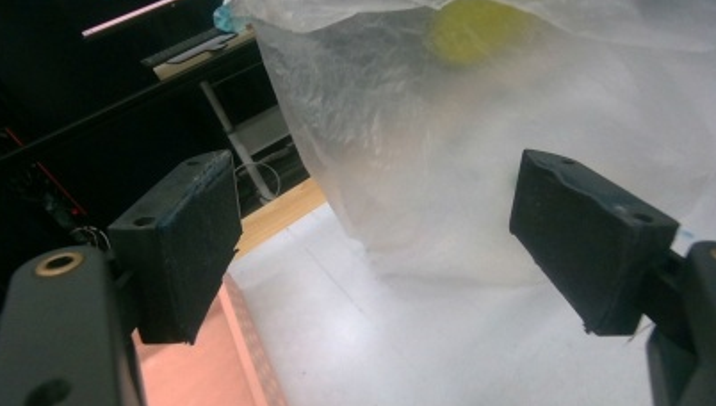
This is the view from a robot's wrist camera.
**the depth at the spot at pixel (48, 154)? (in inches) Digits only.**
33.0

**is the spot at pixel (636, 282) more distant from the lens than the spot at pixel (499, 284)**
No

**How far is the spot at pixel (214, 116) from where the picture was taken? (in inches) Digits only.**
59.9

